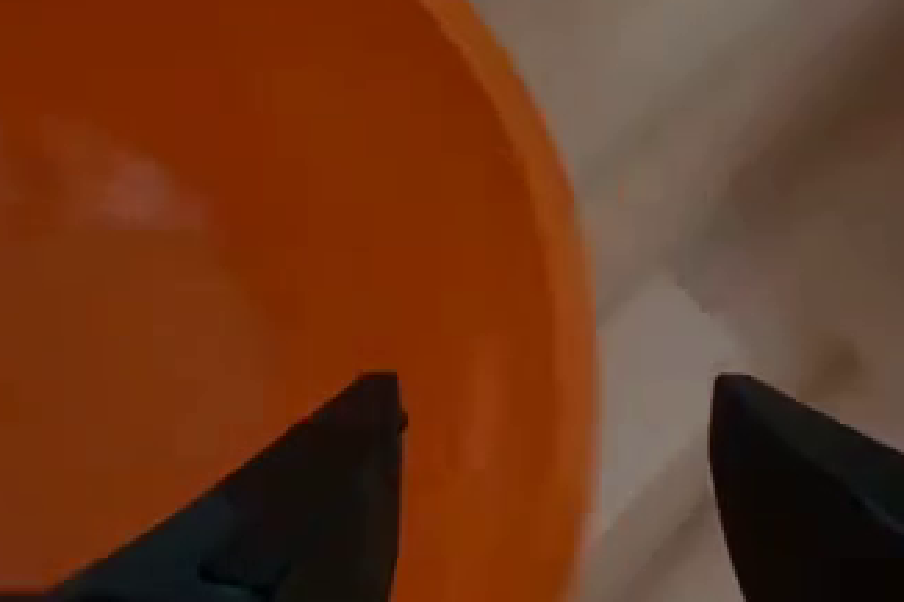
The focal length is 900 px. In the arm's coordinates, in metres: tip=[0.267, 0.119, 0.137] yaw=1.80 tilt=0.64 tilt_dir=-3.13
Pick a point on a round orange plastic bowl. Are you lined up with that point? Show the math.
Round orange plastic bowl: at (1, 284)
Where the gripper would land, going straight down: (450, 476)
Gap right in the picture ≈ -0.105 m
Gap up in the picture ≈ 0.039 m
Picture right, in the arm's axes = (cos(yaw), sin(yaw)) = (cos(1.80), sin(1.80)) = (-0.227, 0.974)
Picture up, in the arm's axes = (-sin(yaw), cos(yaw)) = (-0.974, -0.227)
Move = gap right × picture right + gap up × picture up = -0.105 × (-0.227, 0.974) + 0.039 × (-0.974, -0.227) = (-0.014, -0.111) m
Target = tip + move = (0.267, 0.119) + (-0.014, -0.111) = (0.253, 0.008) m
Distance to move = √((-0.014)² + (-0.111)²) = 0.112 m
Lined up (within 0.02 m)? 0.112 ≥ 0.02, so no
